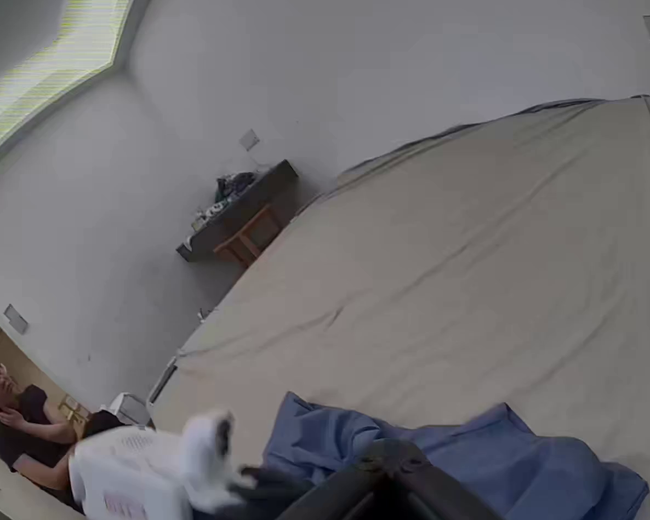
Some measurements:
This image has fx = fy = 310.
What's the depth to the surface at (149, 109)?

220.3 centimeters.

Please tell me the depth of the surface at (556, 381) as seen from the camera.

24.2 centimeters.

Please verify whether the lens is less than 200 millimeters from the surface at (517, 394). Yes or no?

No.

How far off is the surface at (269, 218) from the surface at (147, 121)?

150.4 centimeters.

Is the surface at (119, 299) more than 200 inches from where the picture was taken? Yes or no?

No.

